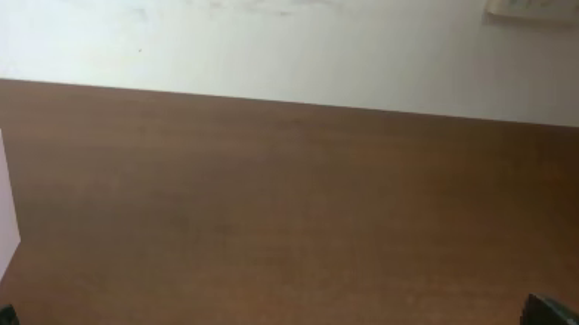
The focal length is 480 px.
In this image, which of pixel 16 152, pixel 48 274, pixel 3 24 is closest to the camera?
pixel 48 274

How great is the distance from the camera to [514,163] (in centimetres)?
57.9

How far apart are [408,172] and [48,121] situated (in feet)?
1.28

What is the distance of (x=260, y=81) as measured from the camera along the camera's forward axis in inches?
24.12

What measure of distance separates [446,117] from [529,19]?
0.15 meters

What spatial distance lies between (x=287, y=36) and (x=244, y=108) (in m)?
0.10

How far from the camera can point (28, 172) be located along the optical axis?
41.4 cm

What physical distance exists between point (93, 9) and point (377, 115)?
14.83 inches

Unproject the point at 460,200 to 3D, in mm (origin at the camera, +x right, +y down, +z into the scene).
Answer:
(167, 37, 487)

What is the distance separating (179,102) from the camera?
23.16 inches

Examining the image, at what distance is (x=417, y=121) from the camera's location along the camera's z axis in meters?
0.64

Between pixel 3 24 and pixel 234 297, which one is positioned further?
pixel 3 24

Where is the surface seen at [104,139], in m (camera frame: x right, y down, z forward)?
(-0.193, -0.024, 0.483)

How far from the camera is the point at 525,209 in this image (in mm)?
492

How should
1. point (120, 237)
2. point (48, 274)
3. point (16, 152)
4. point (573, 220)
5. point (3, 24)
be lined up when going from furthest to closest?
1. point (3, 24)
2. point (573, 220)
3. point (16, 152)
4. point (120, 237)
5. point (48, 274)

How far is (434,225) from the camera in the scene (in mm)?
442

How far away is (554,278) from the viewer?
1.326ft

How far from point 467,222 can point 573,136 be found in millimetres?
323

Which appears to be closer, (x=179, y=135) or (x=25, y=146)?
(x=25, y=146)

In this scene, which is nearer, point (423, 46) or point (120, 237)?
point (120, 237)

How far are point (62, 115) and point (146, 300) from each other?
0.29 m

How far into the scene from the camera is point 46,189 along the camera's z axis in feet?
1.30

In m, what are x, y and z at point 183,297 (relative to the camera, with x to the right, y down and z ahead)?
(-0.072, 0.091, 0.320)
